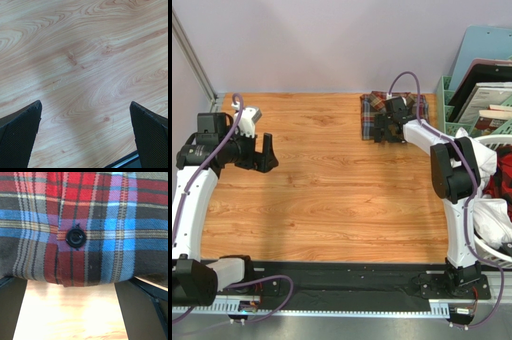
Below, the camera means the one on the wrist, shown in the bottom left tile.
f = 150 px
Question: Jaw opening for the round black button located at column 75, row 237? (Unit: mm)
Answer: 14 millimetres

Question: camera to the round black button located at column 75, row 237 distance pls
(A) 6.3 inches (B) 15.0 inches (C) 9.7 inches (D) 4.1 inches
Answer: D

